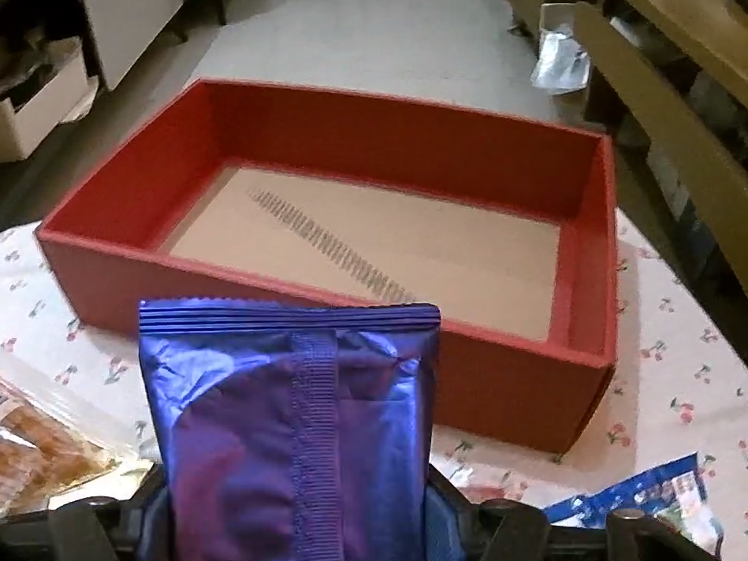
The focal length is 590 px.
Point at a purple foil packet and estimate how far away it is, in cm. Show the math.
Location: (295, 476)
Opposite edges: (164, 468), (426, 474)
Size in pixels = √((426 − 164)² + (474 − 468)²) = 262 px
True size ≈ 5.5 cm
Distance from the camera = focal length × true size / size in pixels = 590 × 5.5 / 262 = 12.4 cm
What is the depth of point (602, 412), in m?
0.262
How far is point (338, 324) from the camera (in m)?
0.132
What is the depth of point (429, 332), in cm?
13.4
